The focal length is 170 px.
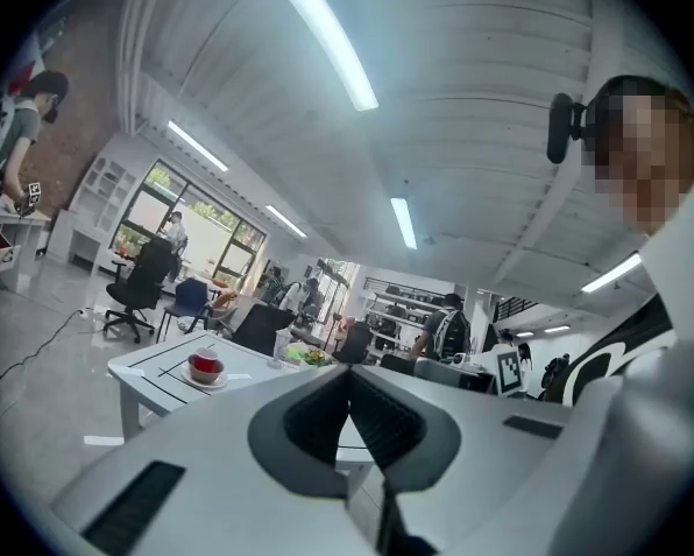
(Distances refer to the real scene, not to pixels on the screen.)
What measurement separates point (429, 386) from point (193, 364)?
61.7 cm

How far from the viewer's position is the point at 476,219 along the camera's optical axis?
2048 millimetres

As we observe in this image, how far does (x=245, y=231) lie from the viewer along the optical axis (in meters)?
4.379

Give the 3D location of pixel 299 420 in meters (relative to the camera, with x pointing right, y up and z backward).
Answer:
(-0.020, -0.060, -0.061)

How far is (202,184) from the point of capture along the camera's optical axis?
3.074 meters

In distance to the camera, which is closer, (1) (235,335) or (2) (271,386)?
(2) (271,386)

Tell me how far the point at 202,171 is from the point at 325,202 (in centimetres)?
295.7

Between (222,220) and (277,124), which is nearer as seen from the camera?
(277,124)

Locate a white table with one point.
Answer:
[146,366]

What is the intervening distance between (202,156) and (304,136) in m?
2.570

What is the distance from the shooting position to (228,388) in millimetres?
426

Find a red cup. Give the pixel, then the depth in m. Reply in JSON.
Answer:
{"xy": [205, 364], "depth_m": 0.394}

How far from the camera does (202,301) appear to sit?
185.0cm

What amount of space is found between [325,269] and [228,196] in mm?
3106

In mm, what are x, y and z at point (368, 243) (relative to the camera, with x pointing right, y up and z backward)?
(483, 786, -3897)

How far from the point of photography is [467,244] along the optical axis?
8.433 feet

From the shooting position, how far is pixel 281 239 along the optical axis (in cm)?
497.1

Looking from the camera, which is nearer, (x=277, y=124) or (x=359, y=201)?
(x=277, y=124)

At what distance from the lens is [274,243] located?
486.6 cm
